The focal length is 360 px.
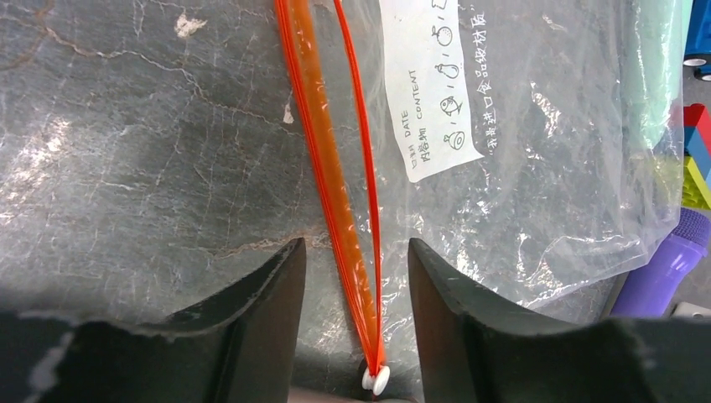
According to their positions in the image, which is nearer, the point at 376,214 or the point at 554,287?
the point at 376,214

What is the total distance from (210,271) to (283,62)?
0.299 ft

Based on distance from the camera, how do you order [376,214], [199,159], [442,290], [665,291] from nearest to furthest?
[442,290], [199,159], [376,214], [665,291]

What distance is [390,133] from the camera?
7.13 inches

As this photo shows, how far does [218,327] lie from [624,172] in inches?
13.94

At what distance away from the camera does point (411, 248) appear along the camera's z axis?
0.141m

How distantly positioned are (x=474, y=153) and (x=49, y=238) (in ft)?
0.652

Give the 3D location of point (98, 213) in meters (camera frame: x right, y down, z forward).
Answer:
(-0.092, 0.004, 0.126)

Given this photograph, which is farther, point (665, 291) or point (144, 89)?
point (665, 291)

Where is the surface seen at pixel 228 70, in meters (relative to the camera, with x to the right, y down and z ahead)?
(-0.051, -0.051, 0.138)

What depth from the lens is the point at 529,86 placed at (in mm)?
227

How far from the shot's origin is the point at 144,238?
0.135 meters

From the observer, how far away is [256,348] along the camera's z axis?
7.7 cm

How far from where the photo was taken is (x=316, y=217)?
16.9 centimetres

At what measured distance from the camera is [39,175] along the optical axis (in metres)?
0.116

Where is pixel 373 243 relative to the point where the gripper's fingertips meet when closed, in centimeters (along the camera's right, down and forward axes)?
(0.8, 0.2, 3.8)

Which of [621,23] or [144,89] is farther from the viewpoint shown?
[621,23]

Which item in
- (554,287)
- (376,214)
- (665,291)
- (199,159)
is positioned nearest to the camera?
(199,159)

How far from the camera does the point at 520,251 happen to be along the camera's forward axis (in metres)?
0.254

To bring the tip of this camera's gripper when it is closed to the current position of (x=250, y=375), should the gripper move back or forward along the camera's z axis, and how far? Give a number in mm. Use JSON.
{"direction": "back", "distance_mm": 75}

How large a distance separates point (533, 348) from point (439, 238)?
17.0 centimetres

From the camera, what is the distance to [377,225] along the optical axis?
0.185 meters

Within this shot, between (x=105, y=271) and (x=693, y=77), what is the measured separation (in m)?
0.483

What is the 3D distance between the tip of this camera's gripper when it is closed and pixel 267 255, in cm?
4.2

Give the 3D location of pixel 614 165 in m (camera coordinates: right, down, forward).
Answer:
(0.210, -0.030, 0.297)

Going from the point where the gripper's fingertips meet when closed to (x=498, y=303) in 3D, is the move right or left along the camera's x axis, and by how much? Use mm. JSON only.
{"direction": "right", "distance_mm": 34}

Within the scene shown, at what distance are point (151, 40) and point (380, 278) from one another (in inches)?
5.64
